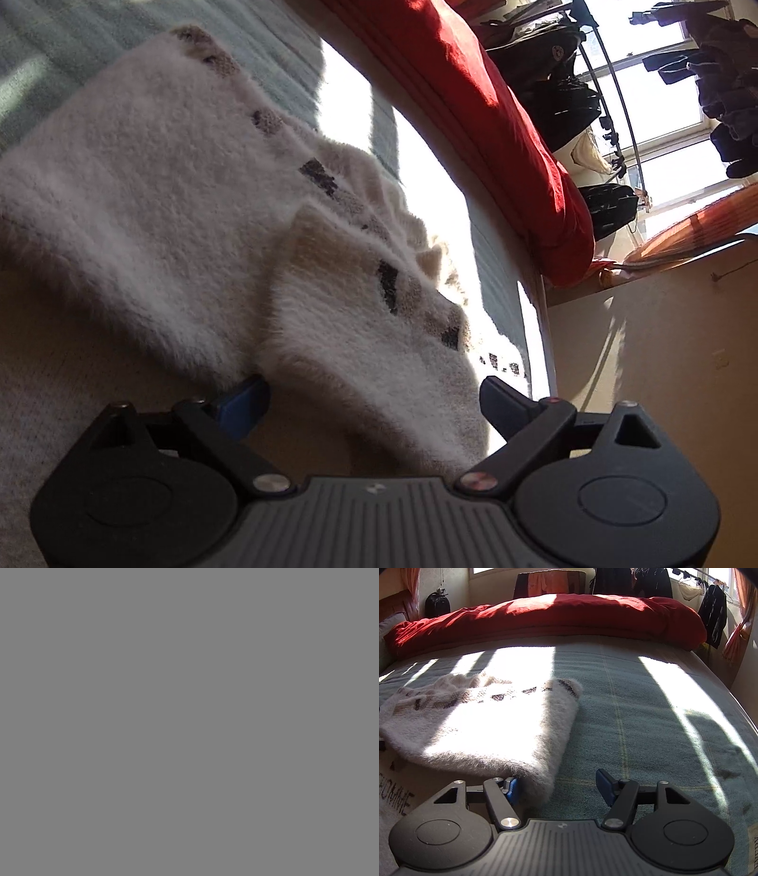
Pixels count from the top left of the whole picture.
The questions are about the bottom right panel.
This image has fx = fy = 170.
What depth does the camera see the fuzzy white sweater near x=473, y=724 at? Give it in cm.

19.6 centimetres

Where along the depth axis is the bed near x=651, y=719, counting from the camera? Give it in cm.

25.2 centimetres

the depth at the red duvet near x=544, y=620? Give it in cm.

53.6 centimetres

